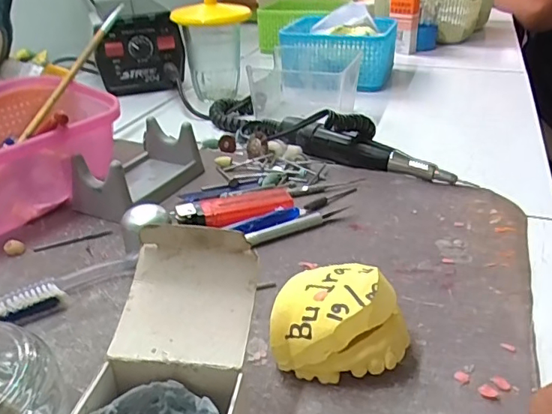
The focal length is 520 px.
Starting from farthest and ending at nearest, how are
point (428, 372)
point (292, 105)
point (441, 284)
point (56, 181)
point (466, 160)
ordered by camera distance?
point (466, 160) → point (292, 105) → point (56, 181) → point (441, 284) → point (428, 372)

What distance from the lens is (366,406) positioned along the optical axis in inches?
8.67

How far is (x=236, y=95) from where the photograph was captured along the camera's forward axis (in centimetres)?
61.0

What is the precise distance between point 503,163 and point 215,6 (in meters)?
0.67

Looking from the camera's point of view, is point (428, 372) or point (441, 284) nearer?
point (428, 372)

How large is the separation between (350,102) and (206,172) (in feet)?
0.67

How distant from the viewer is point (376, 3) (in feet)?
2.86

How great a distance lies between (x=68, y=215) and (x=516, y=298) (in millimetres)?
294

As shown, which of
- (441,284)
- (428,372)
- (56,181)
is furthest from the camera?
(56,181)

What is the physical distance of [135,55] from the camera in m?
0.61

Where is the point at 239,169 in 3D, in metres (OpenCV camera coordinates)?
(-0.030, -0.031, 0.428)

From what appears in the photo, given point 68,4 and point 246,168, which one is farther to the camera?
point 68,4

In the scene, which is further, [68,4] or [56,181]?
[68,4]

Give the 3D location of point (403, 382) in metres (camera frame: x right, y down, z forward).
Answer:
(0.056, 0.077, 0.230)

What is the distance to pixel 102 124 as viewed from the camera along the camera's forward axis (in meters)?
0.38

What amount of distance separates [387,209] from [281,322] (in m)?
0.16

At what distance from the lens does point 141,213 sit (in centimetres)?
31.5

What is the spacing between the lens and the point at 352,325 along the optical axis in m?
0.22

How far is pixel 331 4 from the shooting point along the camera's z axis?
2.894 feet

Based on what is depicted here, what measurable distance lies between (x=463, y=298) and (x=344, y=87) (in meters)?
0.31

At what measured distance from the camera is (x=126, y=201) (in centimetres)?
35.5

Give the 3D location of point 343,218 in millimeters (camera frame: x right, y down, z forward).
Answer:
(45, 8, 354)

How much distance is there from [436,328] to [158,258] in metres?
0.14
